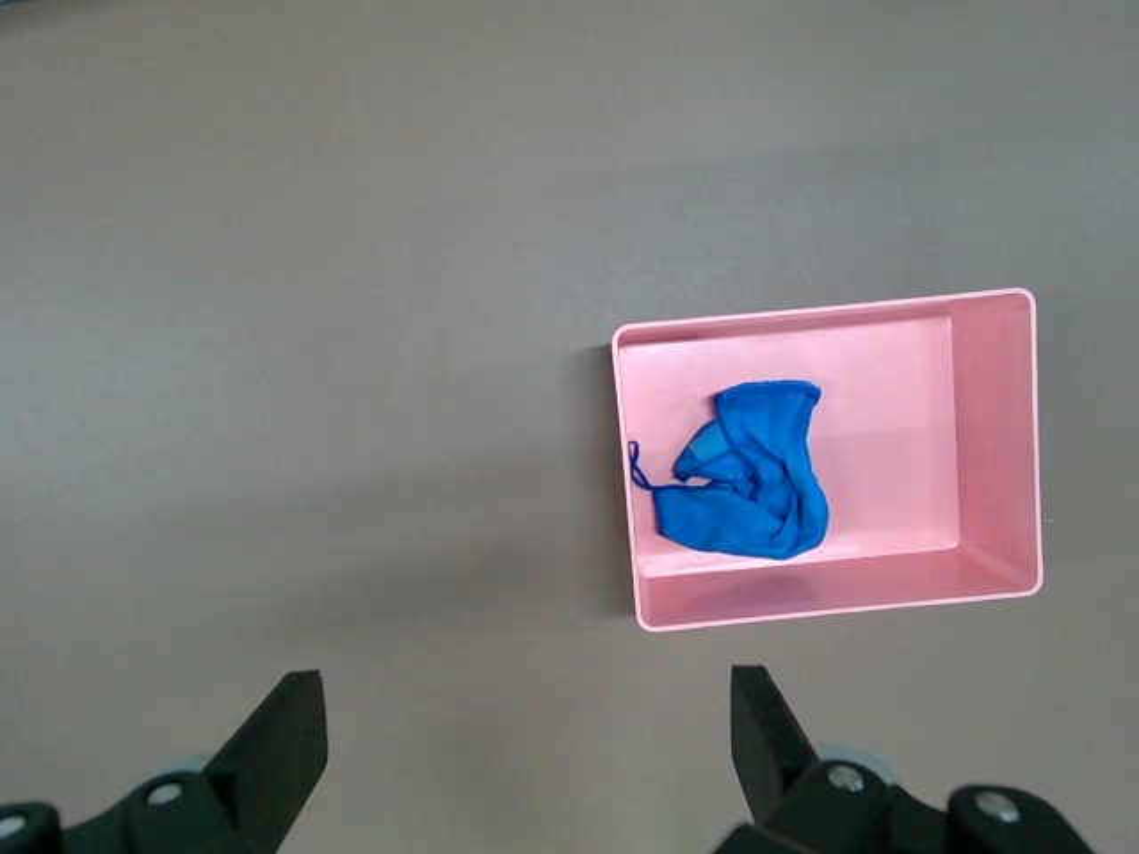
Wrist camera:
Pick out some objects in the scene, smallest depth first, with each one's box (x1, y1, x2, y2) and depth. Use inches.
blue fabric pouch: [628, 381, 829, 559], 24.3 in
pink plastic tray: [612, 290, 1043, 632], 24.7 in

